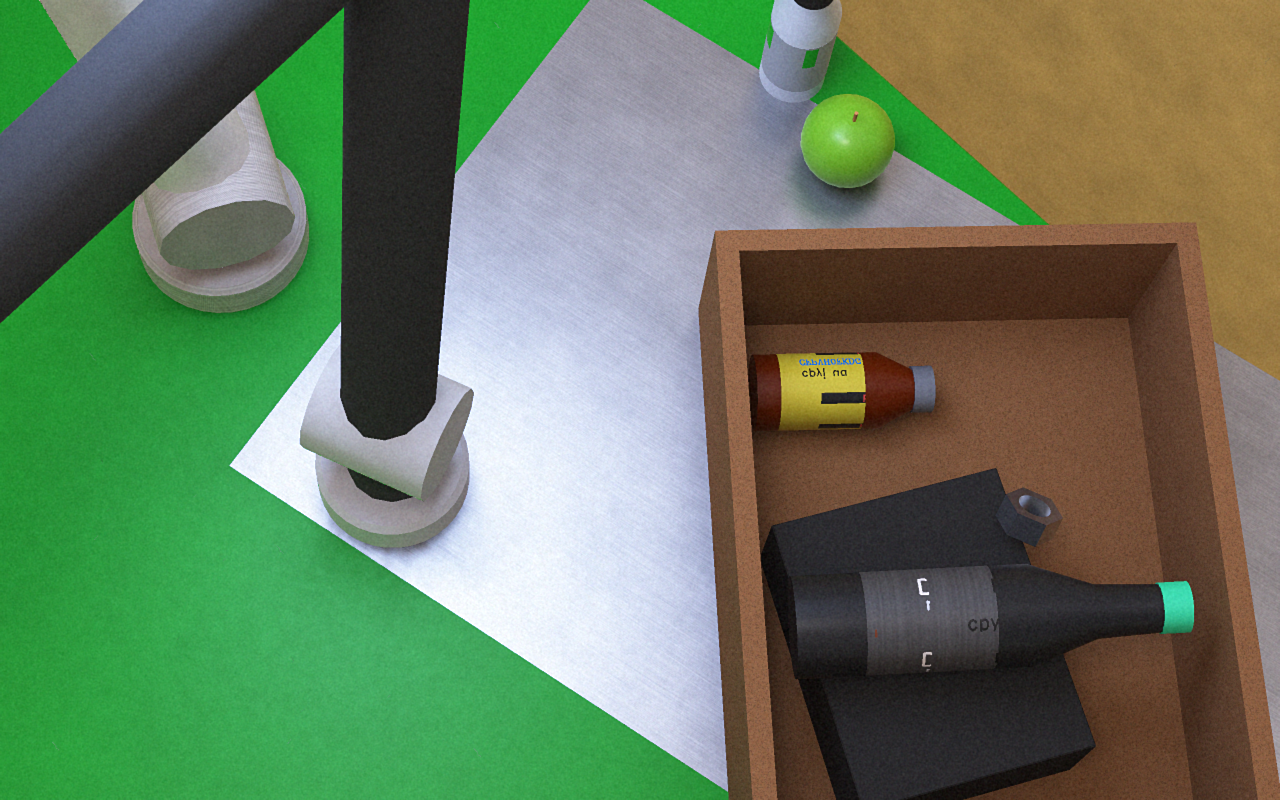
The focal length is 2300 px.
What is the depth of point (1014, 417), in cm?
149.8
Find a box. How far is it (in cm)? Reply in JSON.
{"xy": [928, 711], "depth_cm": 135.3}
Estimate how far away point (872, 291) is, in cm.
146.7
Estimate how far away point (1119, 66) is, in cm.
194.3
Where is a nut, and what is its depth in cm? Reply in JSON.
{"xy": [1029, 517], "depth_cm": 137.3}
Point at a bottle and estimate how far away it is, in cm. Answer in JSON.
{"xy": [834, 391], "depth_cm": 144.5}
